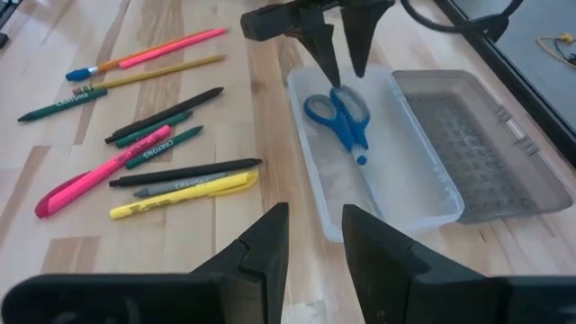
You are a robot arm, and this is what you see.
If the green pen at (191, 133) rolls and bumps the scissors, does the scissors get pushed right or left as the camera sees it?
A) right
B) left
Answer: A) right
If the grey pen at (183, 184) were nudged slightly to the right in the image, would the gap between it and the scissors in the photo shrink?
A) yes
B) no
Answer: A) yes
